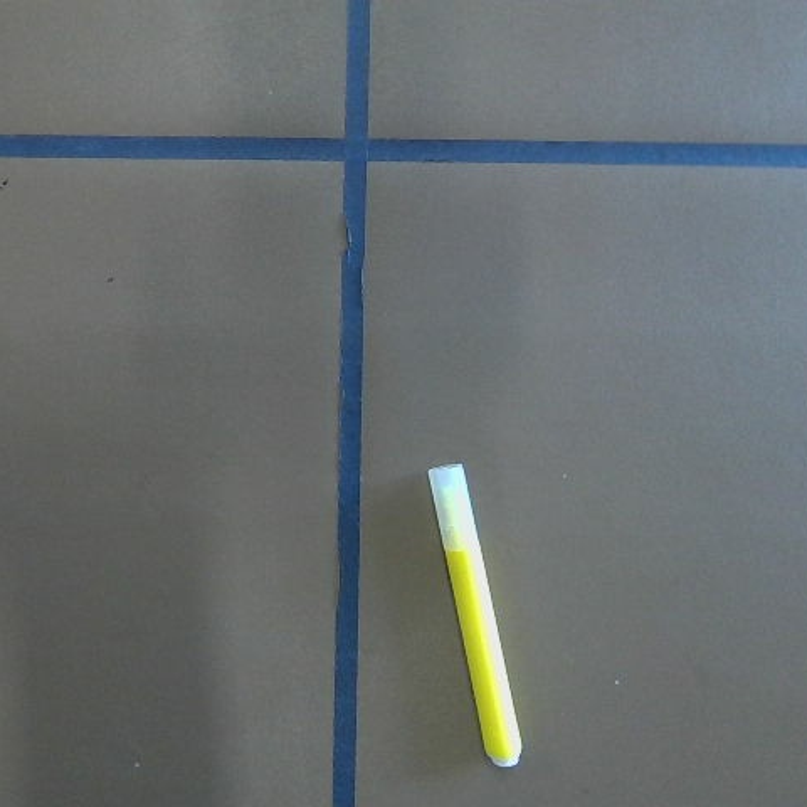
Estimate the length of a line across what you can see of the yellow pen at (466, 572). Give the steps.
Actual size ≈ 13.5 cm
Edges: (445, 467), (507, 765)
Apparent size = √((507 - 445)² + (765 - 467)²) = 304 px
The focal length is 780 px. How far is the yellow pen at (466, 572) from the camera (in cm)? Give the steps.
Distance from the camera = focal length · actual size / apparent size = 780 · 13.5 / 304 = 34.6 cm
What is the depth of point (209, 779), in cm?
35.1
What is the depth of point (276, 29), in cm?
35.3
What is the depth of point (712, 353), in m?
0.351
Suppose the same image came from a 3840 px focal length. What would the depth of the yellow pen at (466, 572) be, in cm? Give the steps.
Distance from the camera = focal length · actual size / apparent size = 3840 · 13.5 / 304 = 170.5 cm
